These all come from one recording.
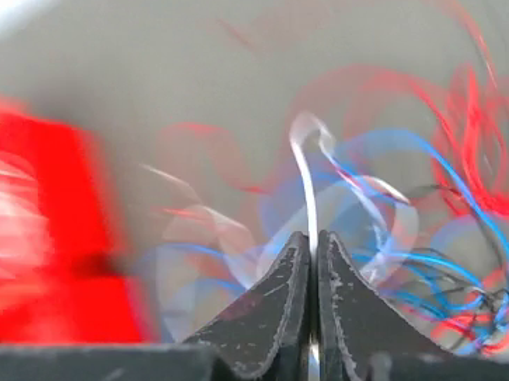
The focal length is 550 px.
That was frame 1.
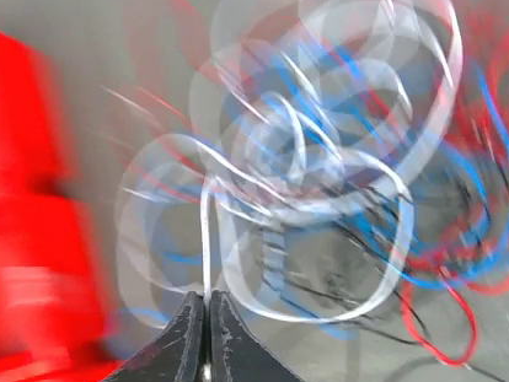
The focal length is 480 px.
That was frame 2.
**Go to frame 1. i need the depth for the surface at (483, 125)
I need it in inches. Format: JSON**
{"estimate_in": 11.4}

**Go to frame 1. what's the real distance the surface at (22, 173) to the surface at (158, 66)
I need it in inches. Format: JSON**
{"estimate_in": 4.5}

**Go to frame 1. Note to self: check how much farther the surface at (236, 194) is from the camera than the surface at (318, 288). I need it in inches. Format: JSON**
{"estimate_in": 10.1}

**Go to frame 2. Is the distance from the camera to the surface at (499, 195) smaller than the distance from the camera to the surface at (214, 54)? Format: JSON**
{"estimate": true}

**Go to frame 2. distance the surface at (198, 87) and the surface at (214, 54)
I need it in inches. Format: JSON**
{"estimate_in": 1.0}

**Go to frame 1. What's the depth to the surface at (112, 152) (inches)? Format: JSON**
{"estimate_in": 16.0}

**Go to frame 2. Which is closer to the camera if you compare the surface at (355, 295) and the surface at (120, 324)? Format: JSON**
{"estimate": "surface at (355, 295)"}

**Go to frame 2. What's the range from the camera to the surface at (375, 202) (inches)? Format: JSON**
{"estimate_in": 11.7}

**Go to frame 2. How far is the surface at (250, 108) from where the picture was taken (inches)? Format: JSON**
{"estimate_in": 12.9}

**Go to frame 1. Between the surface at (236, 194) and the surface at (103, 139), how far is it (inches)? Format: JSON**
{"estimate_in": 4.5}

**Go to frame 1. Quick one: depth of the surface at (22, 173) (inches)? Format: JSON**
{"estimate_in": 15.0}

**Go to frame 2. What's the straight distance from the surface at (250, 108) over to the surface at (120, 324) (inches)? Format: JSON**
{"estimate_in": 7.1}

